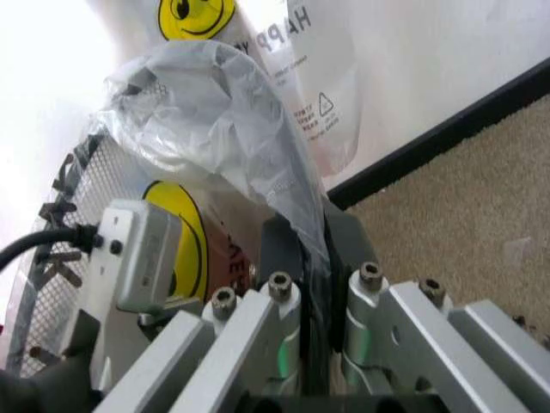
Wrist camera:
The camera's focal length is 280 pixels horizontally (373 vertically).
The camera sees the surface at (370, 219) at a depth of 20.1 in.
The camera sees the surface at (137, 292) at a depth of 5.4 in.
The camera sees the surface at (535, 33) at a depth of 15.8 in.
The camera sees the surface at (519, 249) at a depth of 14.7 in.
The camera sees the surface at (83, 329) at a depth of 5.2 in.
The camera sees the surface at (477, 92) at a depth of 17.5 in.
